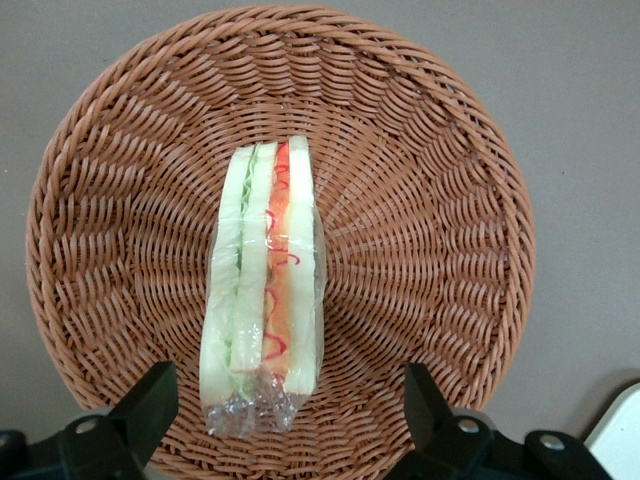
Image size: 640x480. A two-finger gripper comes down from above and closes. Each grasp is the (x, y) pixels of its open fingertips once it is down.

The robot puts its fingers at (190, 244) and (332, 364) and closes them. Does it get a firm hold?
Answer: No

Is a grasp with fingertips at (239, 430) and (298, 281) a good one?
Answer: No

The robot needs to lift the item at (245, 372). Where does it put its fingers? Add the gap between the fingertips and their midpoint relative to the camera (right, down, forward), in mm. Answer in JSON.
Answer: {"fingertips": [[170, 305], [356, 307]], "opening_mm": 87, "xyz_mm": [-28, 28, 181]}

